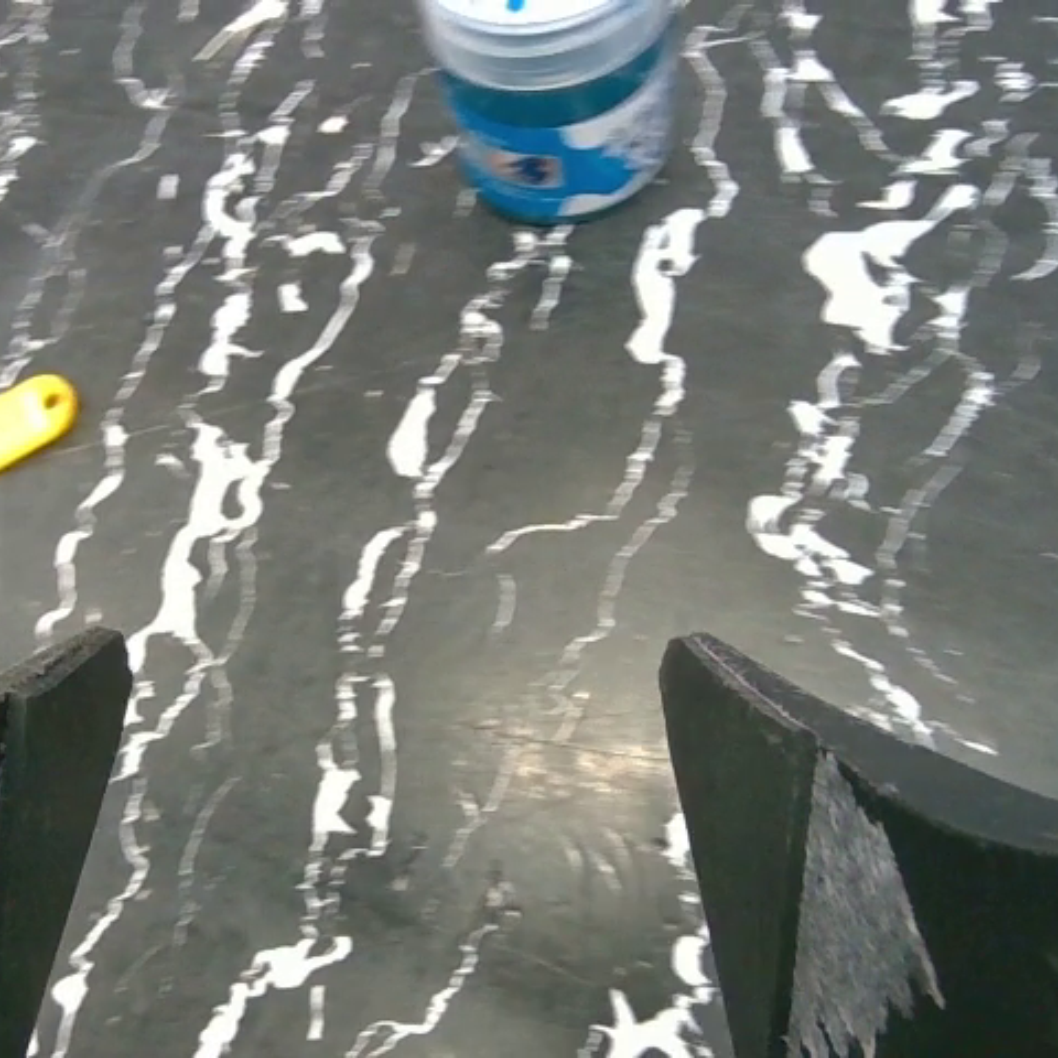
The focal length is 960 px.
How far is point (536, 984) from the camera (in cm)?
21.5
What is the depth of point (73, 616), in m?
0.270
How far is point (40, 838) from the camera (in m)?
0.115
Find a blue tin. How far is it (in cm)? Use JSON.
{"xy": [558, 67], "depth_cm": 23.2}
